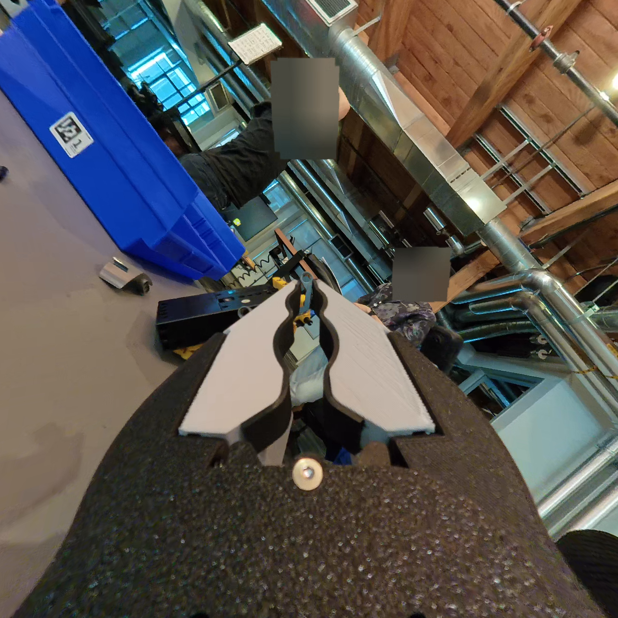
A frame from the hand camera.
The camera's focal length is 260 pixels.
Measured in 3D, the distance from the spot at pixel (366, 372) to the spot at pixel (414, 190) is 413.6 centimetres.
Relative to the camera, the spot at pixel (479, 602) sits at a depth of 3.8 centimetres.
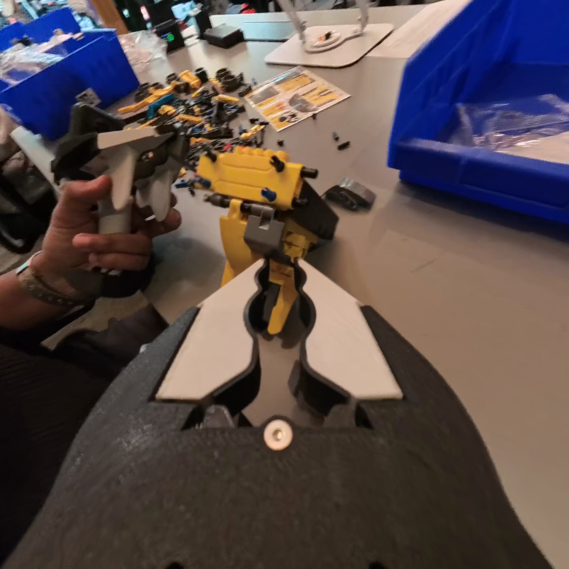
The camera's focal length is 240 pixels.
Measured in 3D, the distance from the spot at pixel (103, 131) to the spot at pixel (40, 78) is 45.9 centimetres.
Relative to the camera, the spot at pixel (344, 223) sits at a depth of 25.1 centimetres.
